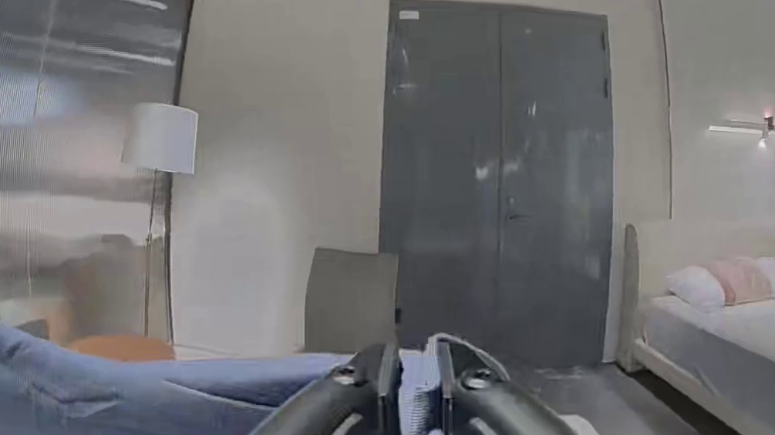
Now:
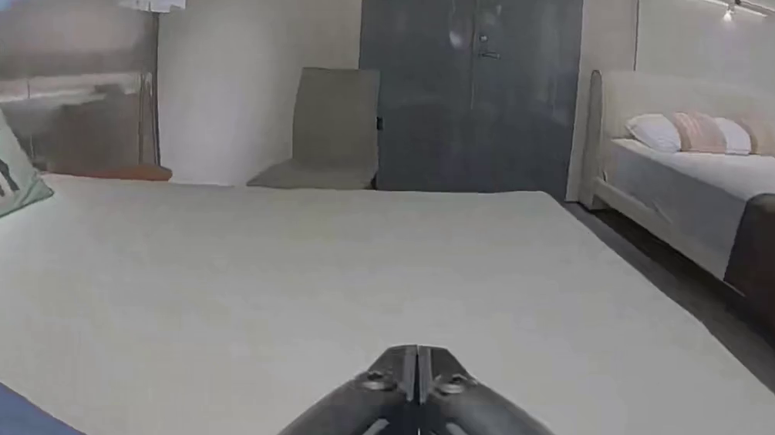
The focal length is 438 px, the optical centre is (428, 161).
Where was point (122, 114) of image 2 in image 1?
[131, 270]
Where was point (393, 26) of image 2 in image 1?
[415, 190]
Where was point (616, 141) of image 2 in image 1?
[655, 301]
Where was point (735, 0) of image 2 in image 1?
[768, 125]
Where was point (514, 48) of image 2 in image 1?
[543, 208]
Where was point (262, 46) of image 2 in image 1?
[278, 209]
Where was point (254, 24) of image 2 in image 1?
[269, 185]
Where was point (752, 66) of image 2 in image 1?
out of view
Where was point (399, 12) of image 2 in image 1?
[420, 175]
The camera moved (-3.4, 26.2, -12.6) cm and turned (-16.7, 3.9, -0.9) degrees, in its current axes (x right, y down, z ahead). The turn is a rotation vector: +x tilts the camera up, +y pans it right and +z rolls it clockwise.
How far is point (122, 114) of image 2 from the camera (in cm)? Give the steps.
Same point in image 1: (131, 270)
Lens distortion: too large to triangulate
Depth by eye ≈ 212.5 cm
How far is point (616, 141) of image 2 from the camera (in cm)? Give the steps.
Same point in image 1: (655, 301)
Lens distortion: too large to triangulate
Depth by eye ≈ 260.3 cm
